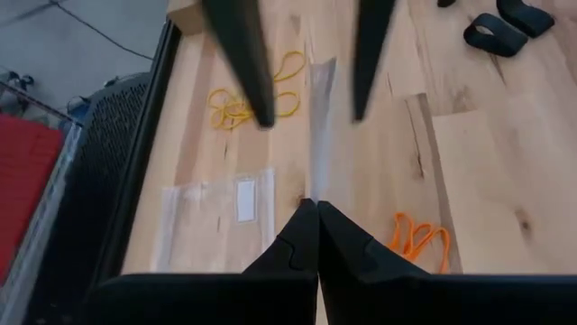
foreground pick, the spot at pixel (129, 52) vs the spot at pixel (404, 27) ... the spot at pixel (404, 27)
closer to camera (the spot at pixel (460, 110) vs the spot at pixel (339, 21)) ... the spot at pixel (460, 110)
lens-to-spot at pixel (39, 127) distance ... 101.0 cm
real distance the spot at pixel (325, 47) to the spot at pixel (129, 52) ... 213.3 cm
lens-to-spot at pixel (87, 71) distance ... 213.2 cm
